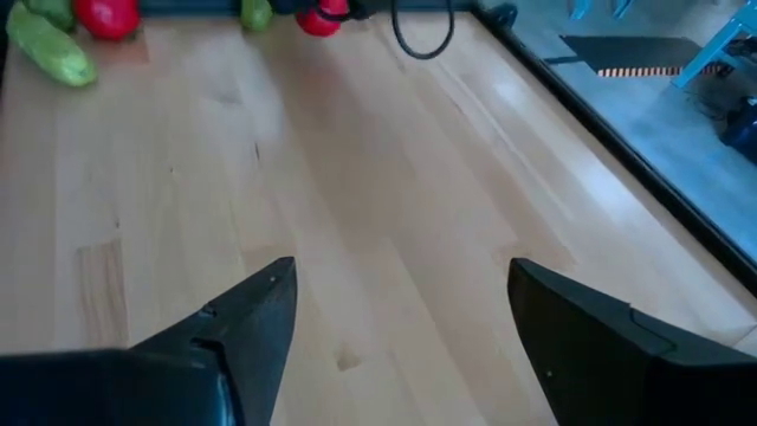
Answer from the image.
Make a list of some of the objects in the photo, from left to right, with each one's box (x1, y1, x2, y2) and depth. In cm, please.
green vegetable: [6, 1, 97, 86], 40.9 cm
black floor mat: [545, 36, 701, 77], 288.0 cm

